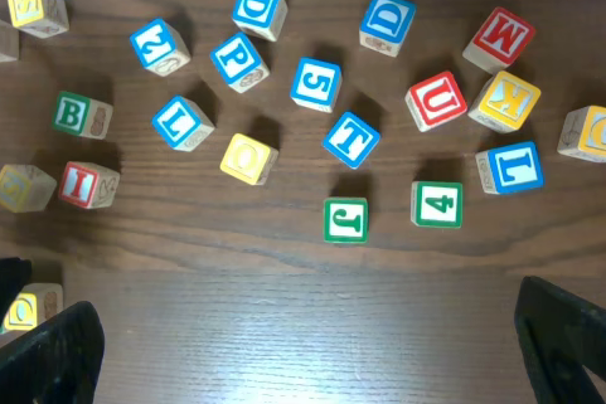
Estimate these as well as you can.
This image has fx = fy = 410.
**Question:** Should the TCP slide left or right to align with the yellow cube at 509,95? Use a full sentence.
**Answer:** The lateral correction needed for the yellow cube at 509,95 is to the right.

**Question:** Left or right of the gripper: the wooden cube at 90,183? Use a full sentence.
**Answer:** With the gripper as reference, the wooden cube at 90,183 sits to the left.

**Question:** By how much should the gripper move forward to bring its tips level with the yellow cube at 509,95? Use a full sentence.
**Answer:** In the pointing direction, the distance still to close between the jaws and the yellow cube at 509,95 is 19.7 centimeters.

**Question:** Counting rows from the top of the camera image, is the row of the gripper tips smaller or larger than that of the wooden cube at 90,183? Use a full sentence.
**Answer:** The row number is larger for the gripper tips.

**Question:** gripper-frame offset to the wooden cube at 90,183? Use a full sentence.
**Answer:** The TCP reaches the wooden cube at 90,183 after a tool-frame translation of 16.1 centimeters to the left, 6.6 centimeters down and 21.3 centimeters forward.

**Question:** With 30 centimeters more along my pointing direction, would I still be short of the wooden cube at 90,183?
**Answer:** No.

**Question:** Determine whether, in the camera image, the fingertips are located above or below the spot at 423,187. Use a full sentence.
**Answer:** In the camera image, the fingertips are below the spot at 423,187.

